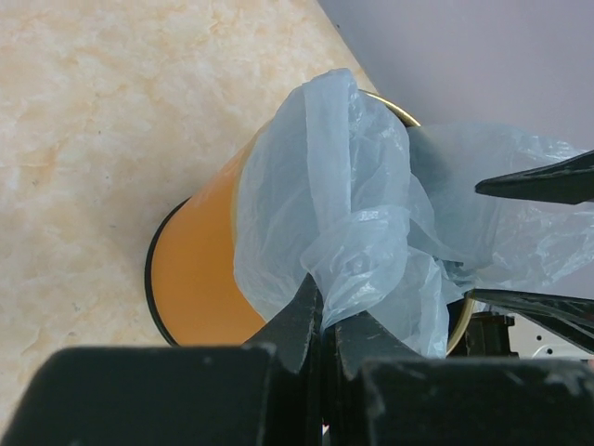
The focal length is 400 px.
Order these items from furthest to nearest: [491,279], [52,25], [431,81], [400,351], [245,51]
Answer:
[431,81] > [245,51] > [52,25] > [491,279] > [400,351]

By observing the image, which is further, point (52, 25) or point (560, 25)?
point (560, 25)

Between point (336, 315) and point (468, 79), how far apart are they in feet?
2.365

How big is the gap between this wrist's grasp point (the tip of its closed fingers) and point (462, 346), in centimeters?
50.4

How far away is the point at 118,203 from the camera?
463 mm

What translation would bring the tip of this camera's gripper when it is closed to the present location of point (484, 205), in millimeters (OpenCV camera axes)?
(122, -31, 124)

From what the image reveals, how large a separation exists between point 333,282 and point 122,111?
18.05 inches

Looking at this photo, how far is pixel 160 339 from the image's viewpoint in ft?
1.469

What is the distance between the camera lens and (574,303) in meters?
0.175

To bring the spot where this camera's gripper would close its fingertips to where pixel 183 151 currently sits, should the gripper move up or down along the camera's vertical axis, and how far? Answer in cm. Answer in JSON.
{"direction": "up", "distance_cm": 10.9}

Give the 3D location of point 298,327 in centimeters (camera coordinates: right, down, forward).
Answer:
(0.0, 2.4, 9.2)

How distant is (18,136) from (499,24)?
2.228 feet

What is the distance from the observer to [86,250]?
17.10 inches

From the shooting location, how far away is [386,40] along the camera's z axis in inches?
29.62

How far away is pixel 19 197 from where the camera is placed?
0.417m

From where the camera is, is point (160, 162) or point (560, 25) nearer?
point (160, 162)

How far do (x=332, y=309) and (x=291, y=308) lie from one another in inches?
0.42

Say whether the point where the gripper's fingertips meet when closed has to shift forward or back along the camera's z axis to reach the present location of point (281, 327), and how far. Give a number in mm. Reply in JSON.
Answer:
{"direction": "back", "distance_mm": 57}

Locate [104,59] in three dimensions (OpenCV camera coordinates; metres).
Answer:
(-0.231, -0.196, 0.497)

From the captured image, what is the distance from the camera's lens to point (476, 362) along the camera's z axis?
1.34 inches

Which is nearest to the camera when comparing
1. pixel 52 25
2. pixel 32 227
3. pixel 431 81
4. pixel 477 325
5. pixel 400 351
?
pixel 400 351

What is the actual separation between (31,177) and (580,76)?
2.445ft

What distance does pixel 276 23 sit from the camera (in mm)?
659

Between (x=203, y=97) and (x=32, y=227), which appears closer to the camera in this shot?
(x=32, y=227)

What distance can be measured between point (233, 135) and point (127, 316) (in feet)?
0.883

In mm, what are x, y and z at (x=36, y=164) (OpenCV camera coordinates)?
(-269, -60, 432)

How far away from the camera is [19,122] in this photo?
17.10 inches
